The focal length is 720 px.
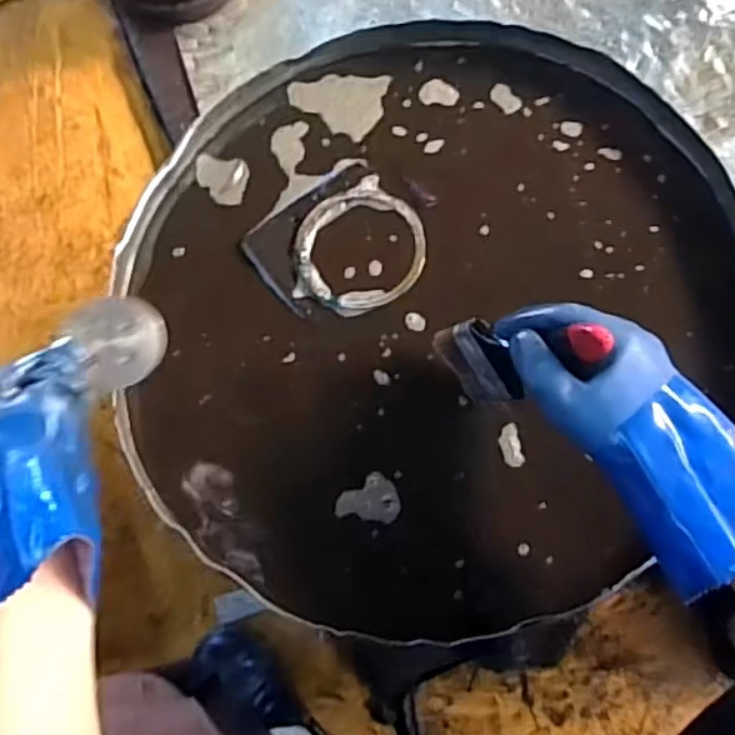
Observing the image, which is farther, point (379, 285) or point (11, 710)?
point (379, 285)

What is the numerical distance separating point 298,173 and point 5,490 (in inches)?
15.21

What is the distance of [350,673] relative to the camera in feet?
3.056

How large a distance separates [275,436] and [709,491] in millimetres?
365

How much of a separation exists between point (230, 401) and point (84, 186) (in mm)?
729

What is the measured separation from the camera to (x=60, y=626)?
45.9cm

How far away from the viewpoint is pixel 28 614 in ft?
1.485

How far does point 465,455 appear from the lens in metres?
0.596

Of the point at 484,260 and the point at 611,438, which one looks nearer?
the point at 611,438

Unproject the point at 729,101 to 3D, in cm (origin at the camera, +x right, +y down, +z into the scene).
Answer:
(56.4, -41.4, 103.7)

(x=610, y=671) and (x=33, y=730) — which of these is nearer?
(x=33, y=730)

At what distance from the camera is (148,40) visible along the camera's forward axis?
124.1 centimetres

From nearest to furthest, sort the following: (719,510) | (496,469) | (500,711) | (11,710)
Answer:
1. (719,510)
2. (11,710)
3. (496,469)
4. (500,711)

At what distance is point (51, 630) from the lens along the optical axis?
0.455 metres

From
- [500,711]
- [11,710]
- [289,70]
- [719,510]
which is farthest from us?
[500,711]

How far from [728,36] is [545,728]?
1.061m

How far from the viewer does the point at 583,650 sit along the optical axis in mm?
896

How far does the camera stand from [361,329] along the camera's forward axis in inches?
25.33

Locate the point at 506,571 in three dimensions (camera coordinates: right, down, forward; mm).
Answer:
(112, 162, 563)

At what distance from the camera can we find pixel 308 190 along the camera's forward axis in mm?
694

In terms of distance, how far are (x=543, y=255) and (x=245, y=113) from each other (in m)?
0.334

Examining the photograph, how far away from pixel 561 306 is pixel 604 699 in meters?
0.648

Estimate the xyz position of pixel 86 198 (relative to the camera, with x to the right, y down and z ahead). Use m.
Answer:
(-0.444, -0.275, 1.212)
